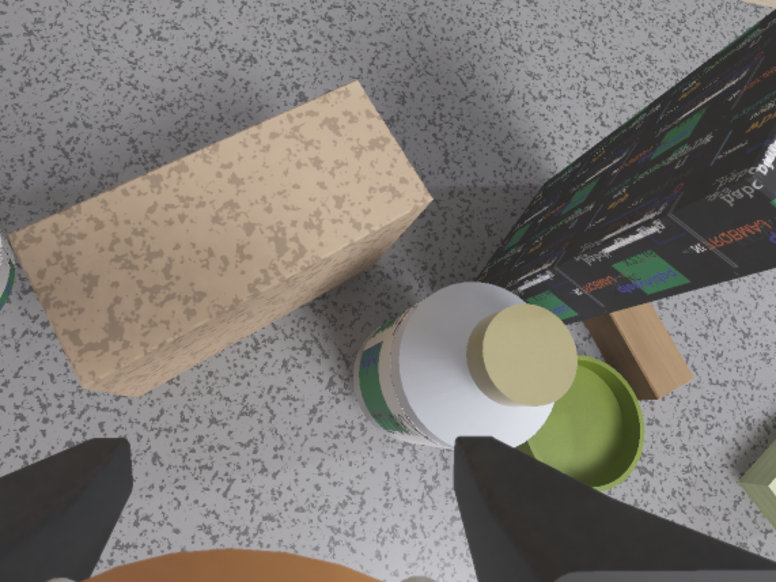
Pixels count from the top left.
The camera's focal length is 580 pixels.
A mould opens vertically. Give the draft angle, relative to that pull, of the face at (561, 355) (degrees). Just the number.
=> 90
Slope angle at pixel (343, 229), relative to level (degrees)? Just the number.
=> 0
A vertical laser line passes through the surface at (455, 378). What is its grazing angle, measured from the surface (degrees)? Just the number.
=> 35
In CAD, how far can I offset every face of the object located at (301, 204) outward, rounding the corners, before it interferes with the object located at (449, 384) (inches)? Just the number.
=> 1
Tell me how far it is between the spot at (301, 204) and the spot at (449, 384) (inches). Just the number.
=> 3
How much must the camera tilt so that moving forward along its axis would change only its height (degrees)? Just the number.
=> 18
